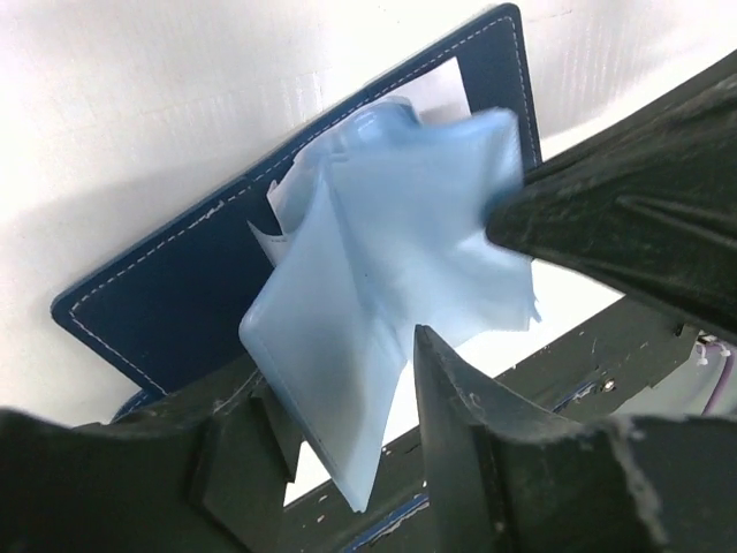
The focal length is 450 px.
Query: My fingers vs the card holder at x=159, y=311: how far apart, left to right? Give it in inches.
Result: 2.2 in left.
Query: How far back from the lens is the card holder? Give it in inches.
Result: About 5.0 in.
